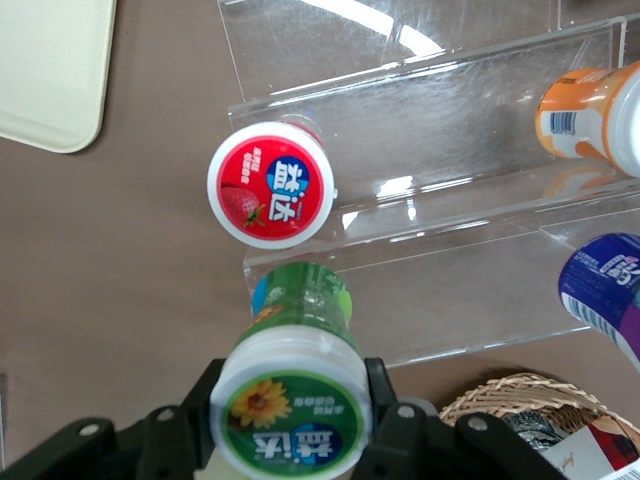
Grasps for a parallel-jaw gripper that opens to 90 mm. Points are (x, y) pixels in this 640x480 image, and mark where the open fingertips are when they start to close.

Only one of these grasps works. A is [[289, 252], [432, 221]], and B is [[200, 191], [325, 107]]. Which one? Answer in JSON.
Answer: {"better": "B", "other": "slips"}

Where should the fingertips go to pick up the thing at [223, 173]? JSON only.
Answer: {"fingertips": [[213, 130], [340, 222]]}

